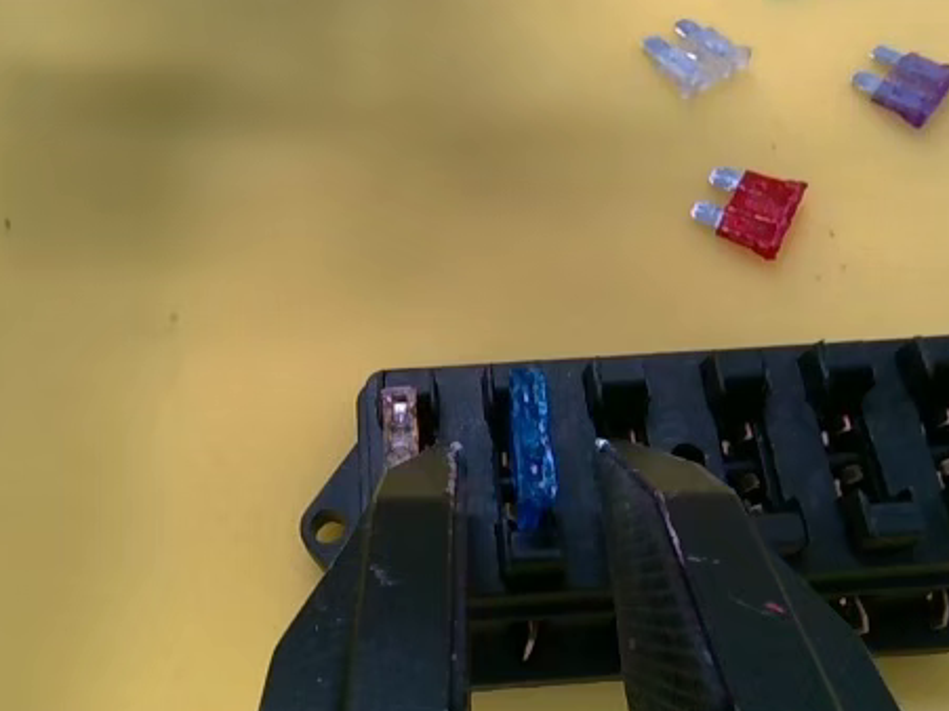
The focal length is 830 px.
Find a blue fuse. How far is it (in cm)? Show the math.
Location: (531, 434)
Opposite edges: (526, 370), (538, 529)
Span in the image = √((538 − 526)² + (529 − 370)²) = 159 px
Physical span ≈ 2.3 cm
Depth = focal length × physical span ÷ span in the image = 830 × 2.3 ÷ 159 = 12.0 cm
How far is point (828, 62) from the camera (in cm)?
18.8
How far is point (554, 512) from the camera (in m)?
0.113
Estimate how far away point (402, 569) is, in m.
0.070
